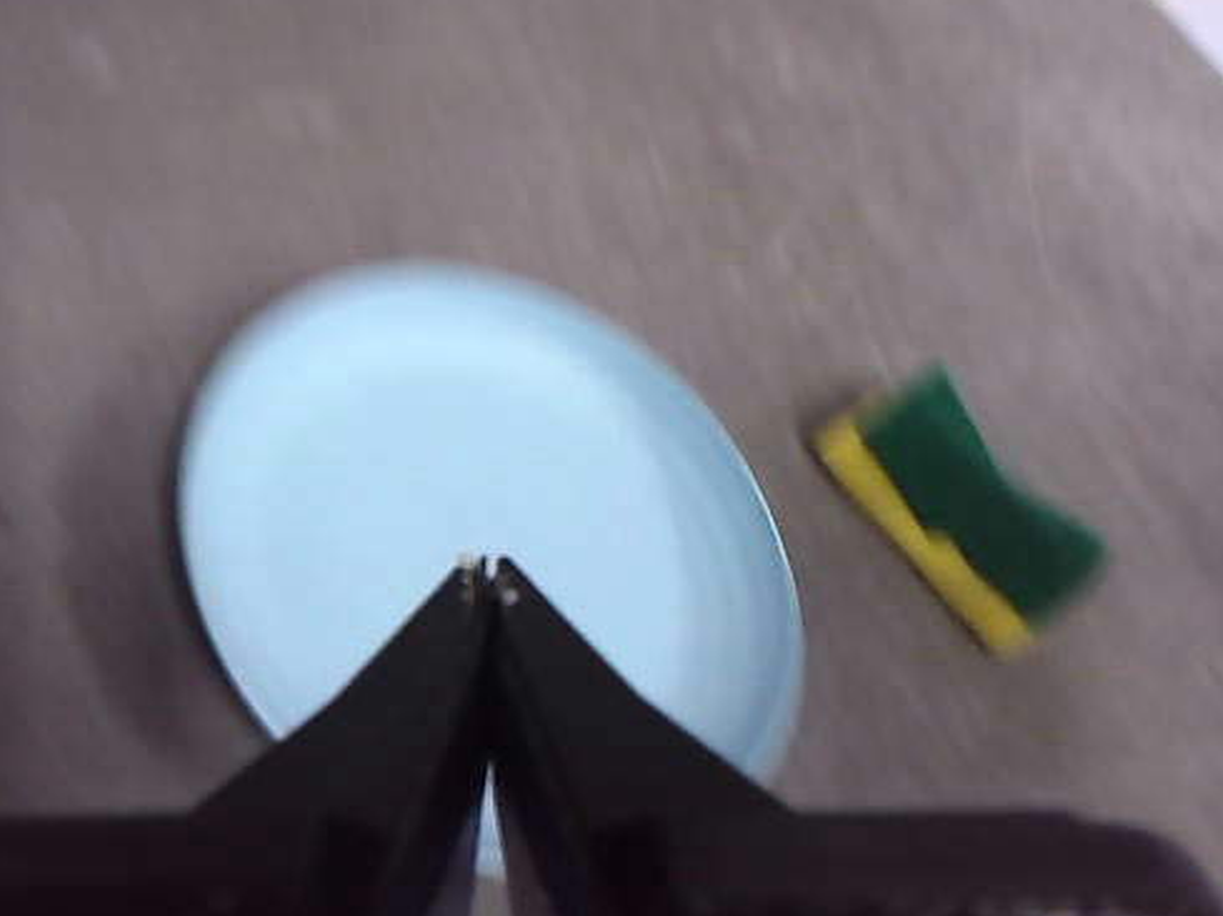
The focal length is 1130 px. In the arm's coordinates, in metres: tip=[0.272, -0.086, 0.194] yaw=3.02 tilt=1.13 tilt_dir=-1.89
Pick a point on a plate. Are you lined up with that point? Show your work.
Plate: at (408, 416)
Going straight down, the gripper lands: below the image
Error right in the image ≈ 0.044 m
Error up in the image ≈ 0.171 m
Image right, in the arm's axes = (cos(yaw), sin(yaw)) = (cos(3.02), sin(3.02)) = (-0.993, 0.121)
Image up, in the arm's axes = (-sin(yaw), cos(yaw)) = (-0.121, -0.993)
Move = error right × image right + error up × image up = 0.044 × (-0.993, 0.121) + 0.171 × (-0.121, -0.993) = (-0.064, -0.164) m
Goal = tip + move = (0.272, -0.086) + (-0.064, -0.164) = (0.208, -0.250) m
Distance to move = √((-0.064)² + (-0.164)²) = 0.176 m
Lined up (within 0.02 m)? 0.176 ≥ 0.02, so no
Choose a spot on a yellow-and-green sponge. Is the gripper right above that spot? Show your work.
Yellow-and-green sponge: at (994, 546)
Going straight down, the gripper lands: below the image
Error right in the image ≈ 0.271 m
Error up in the image ≈ 0.166 m
Image right, in the arm's axes = (cos(yaw), sin(yaw)) = (cos(3.02), sin(3.02)) = (-0.993, 0.121)
Image up, in the arm's axes = (-sin(yaw), cos(yaw)) = (-0.121, -0.993)
Move = error right × image right + error up × image up = 0.271 × (-0.993, 0.121) + 0.166 × (-0.121, -0.993) = (-0.289, -0.132) m
Goal = tip + move = (0.272, -0.086) + (-0.289, -0.132) = (-0.017, -0.218) m
Distance to move = √((-0.289)² + (-0.132)²) = 0.318 m
Lined up (within 0.02 m)? 0.318 ≥ 0.02, so no
